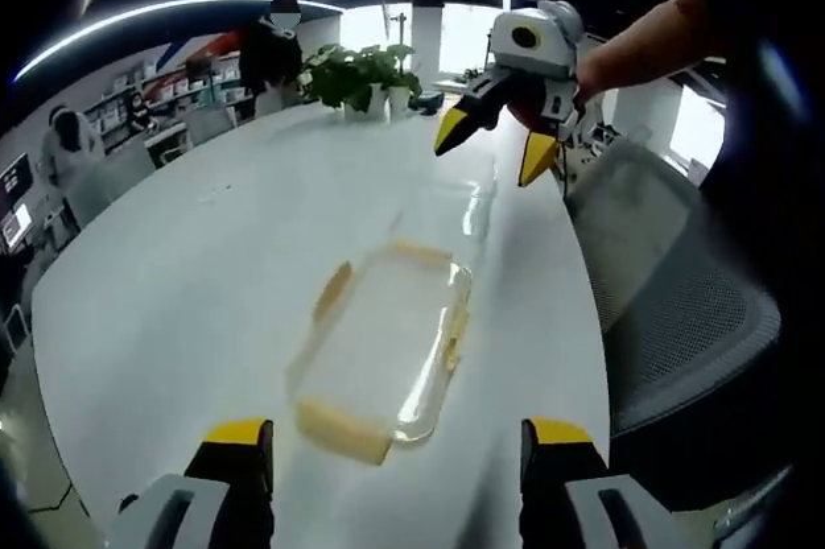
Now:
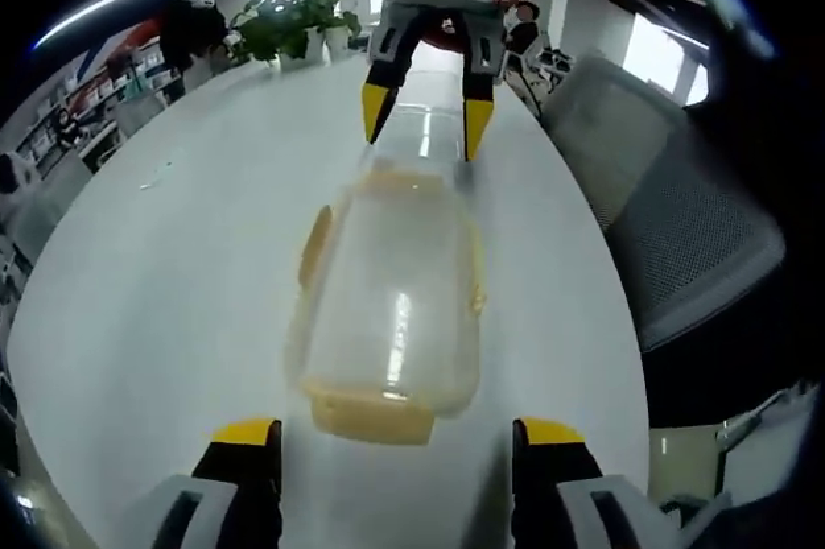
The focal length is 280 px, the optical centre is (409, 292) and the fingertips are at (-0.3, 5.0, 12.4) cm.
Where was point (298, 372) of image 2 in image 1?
[294, 391]
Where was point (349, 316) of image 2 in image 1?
[346, 352]
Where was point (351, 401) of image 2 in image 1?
[333, 421]
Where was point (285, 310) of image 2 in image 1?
[297, 337]
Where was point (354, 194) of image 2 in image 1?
[374, 257]
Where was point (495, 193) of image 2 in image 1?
[500, 271]
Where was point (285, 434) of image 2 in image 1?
[276, 437]
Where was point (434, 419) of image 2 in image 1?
[391, 446]
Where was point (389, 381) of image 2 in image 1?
[366, 410]
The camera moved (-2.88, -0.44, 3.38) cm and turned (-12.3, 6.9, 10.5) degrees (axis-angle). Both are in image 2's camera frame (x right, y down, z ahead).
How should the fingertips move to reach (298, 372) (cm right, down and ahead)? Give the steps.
Match in image 1: (294, 391)
Lens distortion: too large to triangulate
Estimated depth ≈ 14.9 cm
Right of the camera ≈ -6.4 cm
Down from the camera ≈ 4.7 cm
Offset = (right, down, depth) - fingertips = (-6.4, 4.7, 14.9) - (-0.3, 5.0, 12.4) = (-6.1, -0.3, 2.5) cm
Between the fingers? no
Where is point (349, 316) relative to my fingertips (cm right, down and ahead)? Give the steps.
Match in image 1: (346, 352)
Lens distortion: small
Without the rotation = (346, 352) rotated by (12.3, -6.9, -10.5) degrees = (318, 306)
Disparity in x = 318 - 349 = -31 px
Pixels from centre = 318 - 409 = -91 px
Depth = (focal length × move right - pixels from centre × move ahead) / disparity = (280 × (-2.88) - (-91) × 3.38) / (-31) = (-806.4 - (-307.58)) / (-31) = -498.82 / (-31) = 16.1 cm
Right of the camera = (x - centre x) × depth / focal length = (349 - 409) × 16.1 / 280 = -3.5 cm
Down from the camera = (y - centre y) × depth / focal length = (316 - 292) × 16.1 / 280 = 1.4 cm
Offset = (right, down, depth) - fingertips = (-3.5, 1.4, 16.1) - (-0.3, 5.0, 12.4) = (-3.2, -3.6, 3.7) cm
Between the fingers? no
